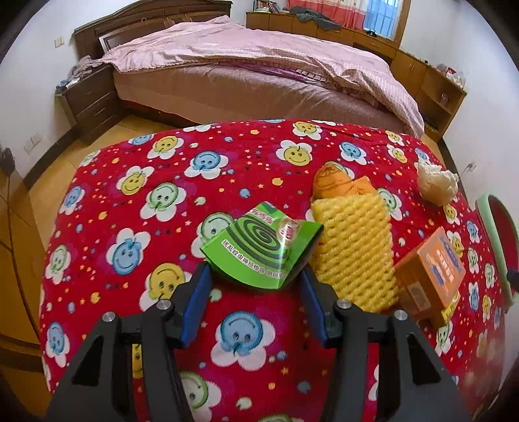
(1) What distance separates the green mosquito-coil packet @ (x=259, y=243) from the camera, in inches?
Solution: 4.5 inches.
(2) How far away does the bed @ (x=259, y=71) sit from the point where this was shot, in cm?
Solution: 64.9 centimetres.
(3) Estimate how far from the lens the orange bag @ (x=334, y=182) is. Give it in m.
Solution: 0.141 metres.
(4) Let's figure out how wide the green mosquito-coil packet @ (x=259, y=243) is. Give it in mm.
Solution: 52 millimetres.
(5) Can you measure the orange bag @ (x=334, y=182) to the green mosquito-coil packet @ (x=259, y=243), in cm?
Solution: 7.5 centimetres.
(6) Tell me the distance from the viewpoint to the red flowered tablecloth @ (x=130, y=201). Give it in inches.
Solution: 5.9 inches.
